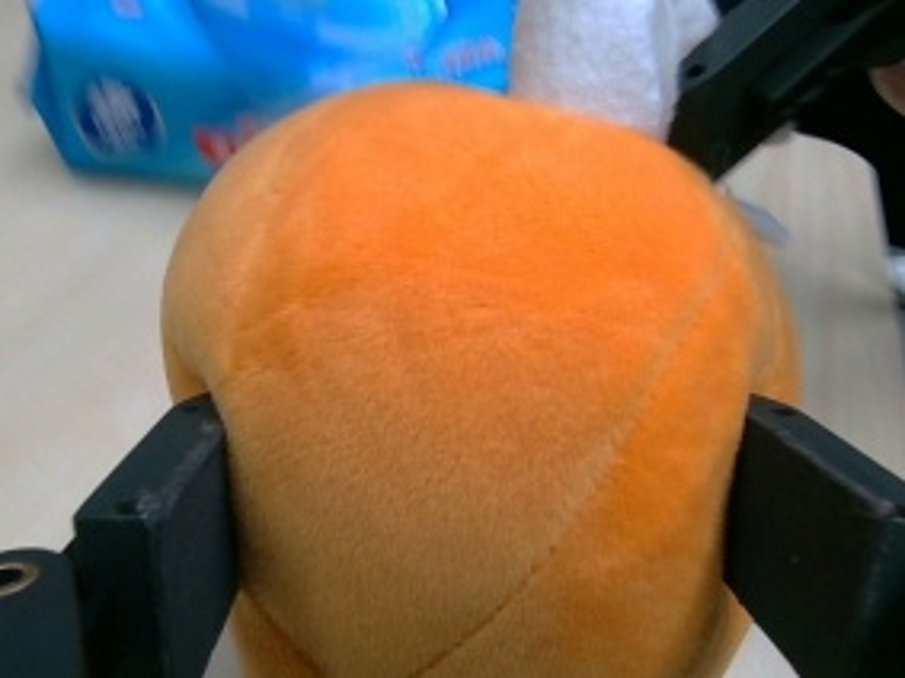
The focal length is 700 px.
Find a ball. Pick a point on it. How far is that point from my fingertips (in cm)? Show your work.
Where the fingertips would meet: pixel (474, 430), depth ≈ 11.4 cm
Ball: pixel (474, 398), depth ≈ 7.3 cm
Forward = object depth - fingertip depth = 7.3 - 11.4 = -4.1 cm
Right of the fingertips ≈ -0.3 cm
Down from the fingertips ≈ -0.6 cm
Straight-line distance = sqrt(forward^2 + right^2 + down^2) = sqrt((-4.1)^2 + (-0.3)^2 + (-0.6)^2) = 4.2 cm
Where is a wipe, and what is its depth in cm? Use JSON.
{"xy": [586, 55], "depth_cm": 9.9}
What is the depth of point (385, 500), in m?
0.07
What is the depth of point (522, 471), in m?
0.07
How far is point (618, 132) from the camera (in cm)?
10.1
